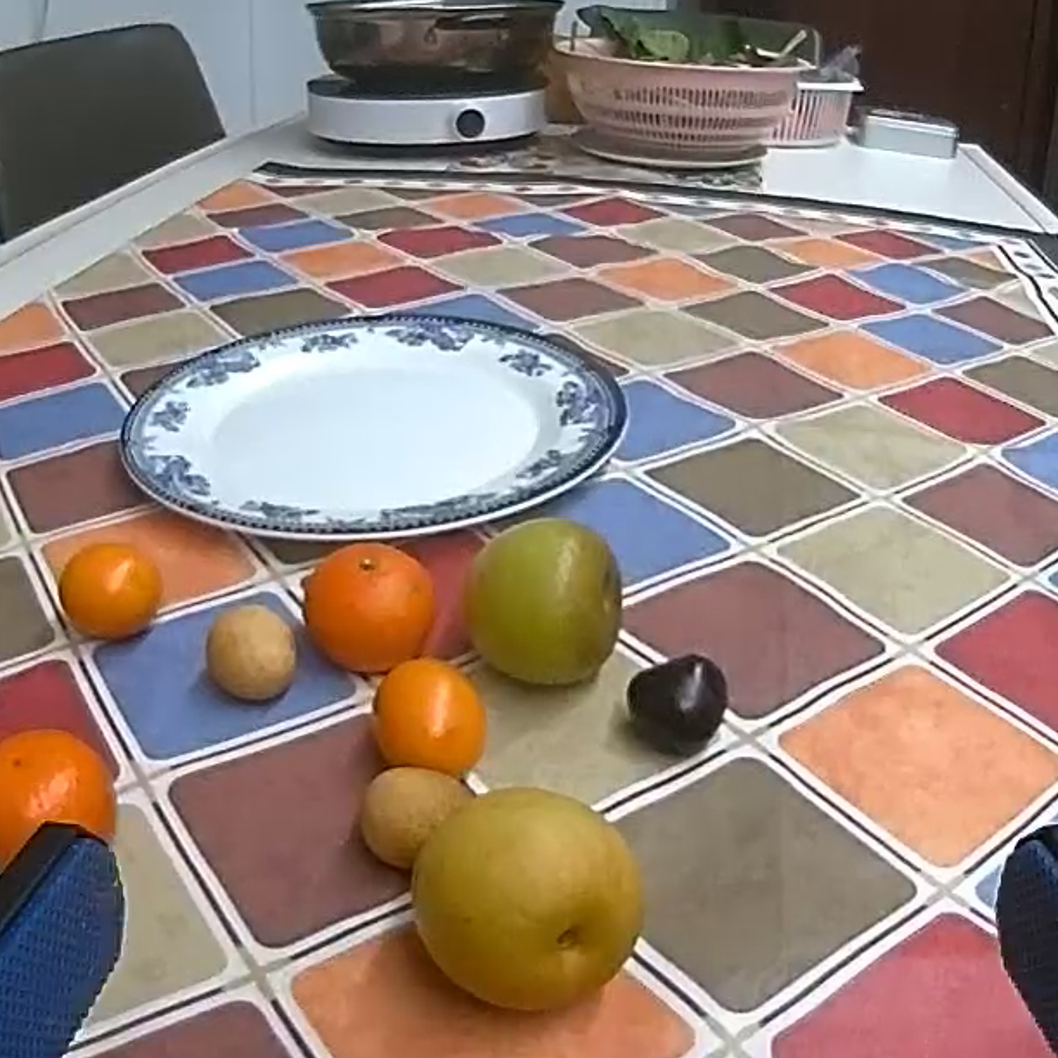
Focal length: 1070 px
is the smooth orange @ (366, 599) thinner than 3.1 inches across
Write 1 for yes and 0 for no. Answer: 1
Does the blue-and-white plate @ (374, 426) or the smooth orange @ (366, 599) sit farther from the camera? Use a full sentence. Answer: Of the blue-and-white plate @ (374, 426) and the smooth orange @ (366, 599), the more distant from the viewpoint is the blue-and-white plate.
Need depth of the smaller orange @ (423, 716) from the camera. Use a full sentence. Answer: In camera coordinates, the smaller orange @ (423, 716) has a depth of 10.7 inches.
